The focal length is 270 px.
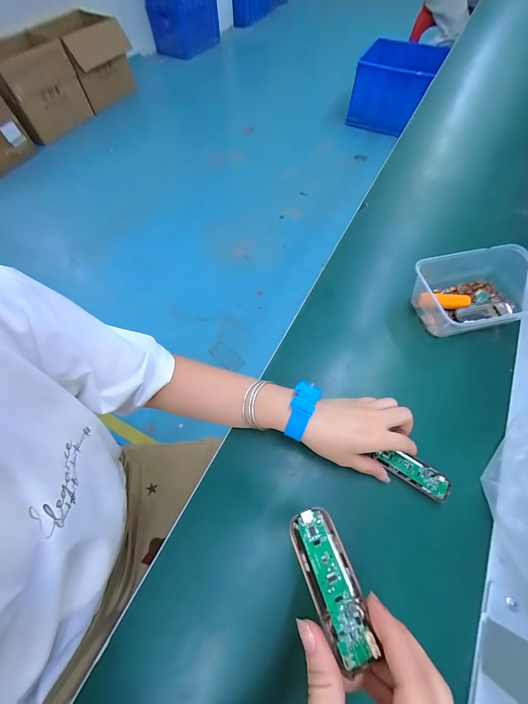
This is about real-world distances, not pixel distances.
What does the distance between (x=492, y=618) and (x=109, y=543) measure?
36.9 cm

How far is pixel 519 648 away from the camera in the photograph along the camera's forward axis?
0.21 metres

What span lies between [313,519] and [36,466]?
207 mm

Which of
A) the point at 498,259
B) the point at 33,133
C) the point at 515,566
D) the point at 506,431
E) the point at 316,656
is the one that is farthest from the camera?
the point at 33,133

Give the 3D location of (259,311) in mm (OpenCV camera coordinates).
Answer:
(-19, -185, 1217)

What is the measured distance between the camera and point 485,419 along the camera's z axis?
343 millimetres

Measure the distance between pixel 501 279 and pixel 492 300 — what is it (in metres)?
0.07

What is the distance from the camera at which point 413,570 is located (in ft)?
0.92

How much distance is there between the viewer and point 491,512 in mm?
288

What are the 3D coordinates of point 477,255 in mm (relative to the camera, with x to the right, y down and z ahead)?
(300, -135, 378)

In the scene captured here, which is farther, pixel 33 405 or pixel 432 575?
pixel 432 575

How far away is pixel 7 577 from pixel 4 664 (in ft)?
0.23

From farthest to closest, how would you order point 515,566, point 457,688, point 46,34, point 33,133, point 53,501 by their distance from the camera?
1. point 33,133
2. point 46,34
3. point 515,566
4. point 457,688
5. point 53,501

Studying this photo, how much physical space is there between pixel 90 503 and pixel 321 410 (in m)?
0.23

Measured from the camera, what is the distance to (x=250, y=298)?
126.7 cm

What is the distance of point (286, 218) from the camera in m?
1.47

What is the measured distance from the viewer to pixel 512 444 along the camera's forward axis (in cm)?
30.7

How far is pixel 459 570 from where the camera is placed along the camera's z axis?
0.894ft

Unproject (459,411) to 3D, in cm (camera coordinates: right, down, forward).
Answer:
(26.3, 8.0, 36.3)

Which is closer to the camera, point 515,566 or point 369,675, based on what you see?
point 369,675

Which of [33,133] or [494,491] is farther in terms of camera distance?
[33,133]

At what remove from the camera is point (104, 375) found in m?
0.27

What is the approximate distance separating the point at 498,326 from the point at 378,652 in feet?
1.37
